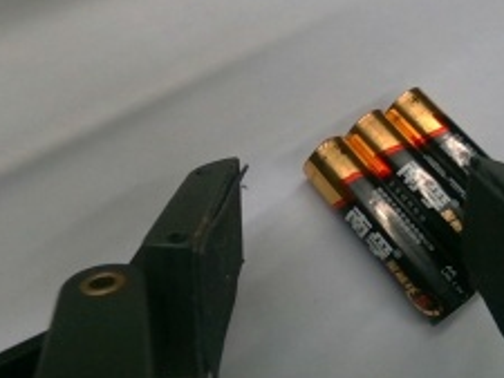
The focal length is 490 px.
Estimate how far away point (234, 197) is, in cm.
9.0
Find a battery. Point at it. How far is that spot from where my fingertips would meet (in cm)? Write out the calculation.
Where the fingertips would meet: at (346, 200), depth ≈ 11.4 cm
Battery: at (348, 186), depth ≈ 12.0 cm
Ahead = object depth - fingertip depth = 12.0 - 11.4 = 0.6 cm
Right of the fingertips ≈ 0.1 cm
Down from the fingertips ≈ -0.3 cm
Straight-line distance = √(ahead² + right² + down²) = √(0.6² + 0.1² + (-0.3)²) = 0.7 cm
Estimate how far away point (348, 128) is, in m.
0.141
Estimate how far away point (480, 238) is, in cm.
9.0
